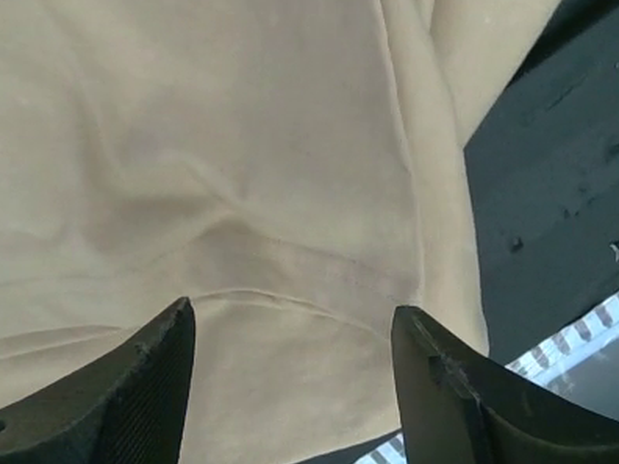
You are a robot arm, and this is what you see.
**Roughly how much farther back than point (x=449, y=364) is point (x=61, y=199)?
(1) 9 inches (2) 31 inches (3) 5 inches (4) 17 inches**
3

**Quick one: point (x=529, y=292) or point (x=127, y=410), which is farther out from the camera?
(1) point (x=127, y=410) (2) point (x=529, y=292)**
2

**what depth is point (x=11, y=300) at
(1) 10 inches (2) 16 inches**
1

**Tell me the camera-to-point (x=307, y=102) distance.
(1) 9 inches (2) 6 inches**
1

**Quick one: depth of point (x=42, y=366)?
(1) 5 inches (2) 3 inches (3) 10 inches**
3

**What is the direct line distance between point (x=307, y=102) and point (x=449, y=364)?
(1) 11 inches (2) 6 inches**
2

